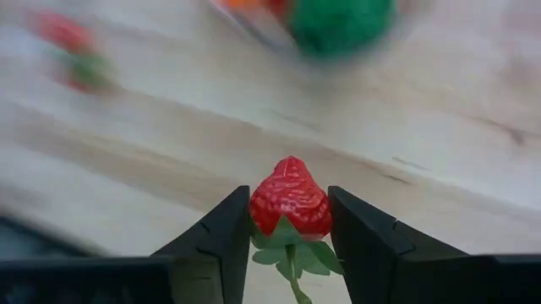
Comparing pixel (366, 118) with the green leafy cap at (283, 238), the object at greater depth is pixel (366, 118).
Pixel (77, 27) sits 22.4 centimeters from the camera.
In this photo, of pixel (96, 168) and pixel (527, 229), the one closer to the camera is pixel (527, 229).
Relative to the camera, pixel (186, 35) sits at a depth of 20.8 centimeters.
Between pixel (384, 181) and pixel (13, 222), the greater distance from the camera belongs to pixel (13, 222).
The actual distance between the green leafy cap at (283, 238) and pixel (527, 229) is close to 17.8 centimeters.
